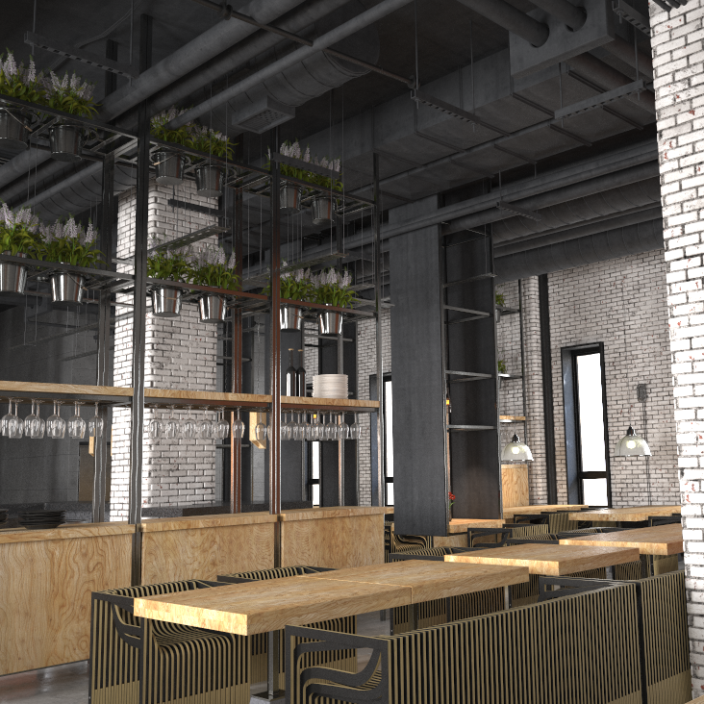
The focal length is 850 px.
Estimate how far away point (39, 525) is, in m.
5.94
